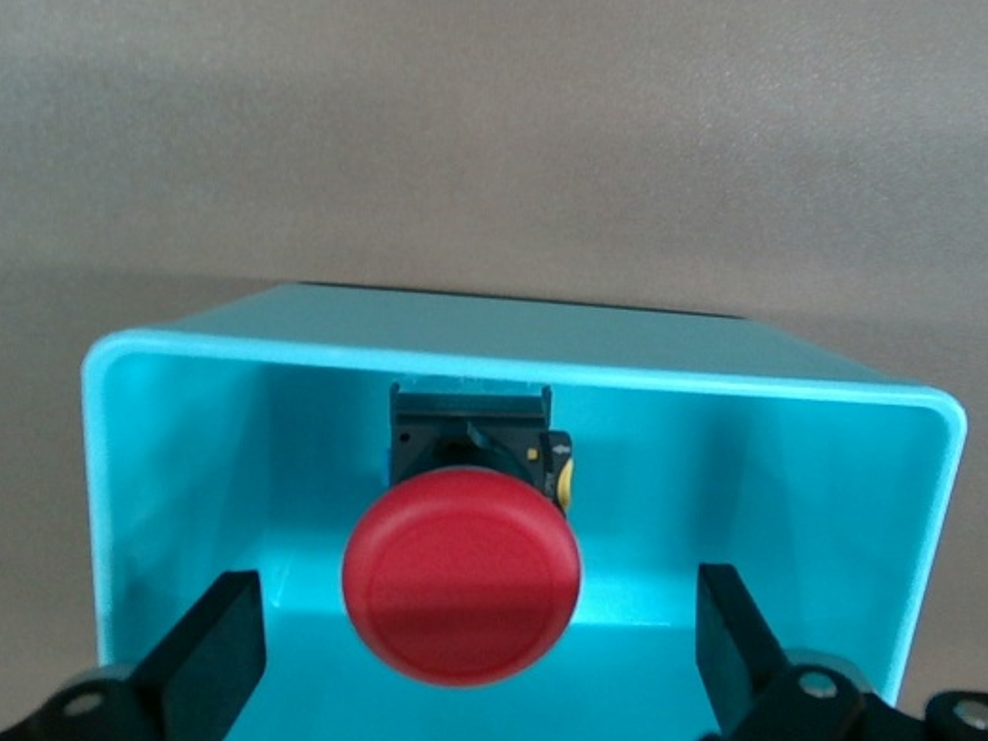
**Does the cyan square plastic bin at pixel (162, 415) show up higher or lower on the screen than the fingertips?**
The cyan square plastic bin at pixel (162, 415) is higher in the image.

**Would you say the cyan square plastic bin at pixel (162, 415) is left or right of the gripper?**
Relative to my fingers, the cyan square plastic bin at pixel (162, 415) is on my left.

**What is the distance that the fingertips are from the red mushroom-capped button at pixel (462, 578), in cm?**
The red mushroom-capped button at pixel (462, 578) lies roughly 5.2 centimeters from the fingertips.

